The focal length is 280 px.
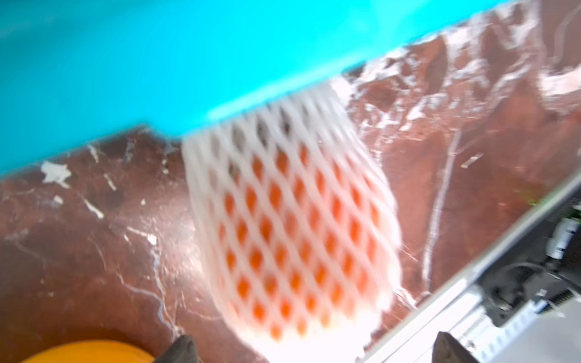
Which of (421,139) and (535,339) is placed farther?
(535,339)

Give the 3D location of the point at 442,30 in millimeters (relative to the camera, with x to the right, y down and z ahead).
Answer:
(88, -81, 158)

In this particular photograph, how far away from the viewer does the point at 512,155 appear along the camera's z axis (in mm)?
206

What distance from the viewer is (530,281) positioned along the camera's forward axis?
24.1cm

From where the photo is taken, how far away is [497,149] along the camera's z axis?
20.0 centimetres

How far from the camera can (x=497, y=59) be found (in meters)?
0.176

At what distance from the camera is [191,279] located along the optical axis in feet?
0.518

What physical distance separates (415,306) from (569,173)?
18.1 centimetres

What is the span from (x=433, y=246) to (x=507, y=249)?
0.090m

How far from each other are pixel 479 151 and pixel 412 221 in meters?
0.068

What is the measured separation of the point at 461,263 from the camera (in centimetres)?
22.5

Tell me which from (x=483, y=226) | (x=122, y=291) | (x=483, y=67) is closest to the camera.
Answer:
(x=122, y=291)

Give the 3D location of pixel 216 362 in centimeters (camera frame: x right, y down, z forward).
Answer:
(-4.5, 10.6, 17.9)

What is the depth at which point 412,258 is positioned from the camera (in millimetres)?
205

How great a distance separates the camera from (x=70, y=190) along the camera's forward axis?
13.0cm

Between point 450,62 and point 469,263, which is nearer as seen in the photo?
point 450,62

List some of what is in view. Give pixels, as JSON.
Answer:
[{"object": "blurred net", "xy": [291, 216]}]

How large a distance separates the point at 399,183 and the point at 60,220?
0.179m
